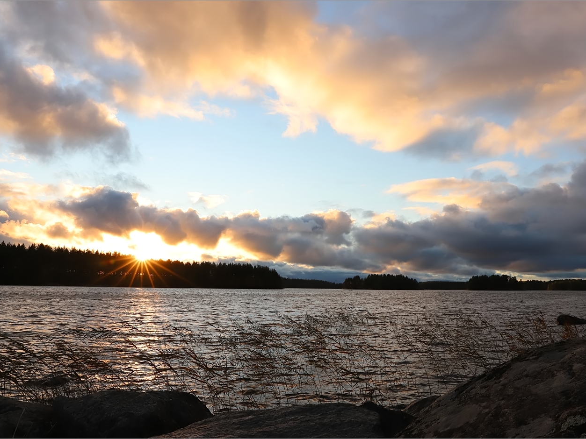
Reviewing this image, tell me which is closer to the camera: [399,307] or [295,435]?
[295,435]

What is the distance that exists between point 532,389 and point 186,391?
36.8ft

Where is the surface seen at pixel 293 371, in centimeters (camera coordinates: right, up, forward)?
(6, -602, 1563)

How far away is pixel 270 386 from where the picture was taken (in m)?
13.7

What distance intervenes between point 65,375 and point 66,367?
24.2 inches

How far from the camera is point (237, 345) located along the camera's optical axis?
19902 mm

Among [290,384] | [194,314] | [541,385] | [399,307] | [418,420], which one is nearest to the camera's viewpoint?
[541,385]

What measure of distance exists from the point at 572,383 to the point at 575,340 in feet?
5.15

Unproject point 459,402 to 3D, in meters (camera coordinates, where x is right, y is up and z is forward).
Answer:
(2.41, -2.66, 5.60)

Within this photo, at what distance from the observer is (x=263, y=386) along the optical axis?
537 inches

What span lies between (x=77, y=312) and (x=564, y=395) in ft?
156

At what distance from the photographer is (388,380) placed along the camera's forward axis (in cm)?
1435

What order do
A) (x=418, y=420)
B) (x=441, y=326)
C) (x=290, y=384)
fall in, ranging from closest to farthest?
(x=418, y=420), (x=290, y=384), (x=441, y=326)

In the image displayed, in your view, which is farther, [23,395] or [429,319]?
[429,319]

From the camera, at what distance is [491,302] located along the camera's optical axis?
7676 cm

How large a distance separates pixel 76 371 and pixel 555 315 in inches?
1992

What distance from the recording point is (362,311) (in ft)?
140

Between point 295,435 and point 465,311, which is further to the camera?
point 465,311

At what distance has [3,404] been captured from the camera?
8.89 metres

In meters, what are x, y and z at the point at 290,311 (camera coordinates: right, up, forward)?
(-0.27, -11.17, 47.82)

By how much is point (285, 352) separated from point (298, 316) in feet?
62.4

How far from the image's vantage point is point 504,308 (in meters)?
54.2

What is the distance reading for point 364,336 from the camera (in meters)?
24.1
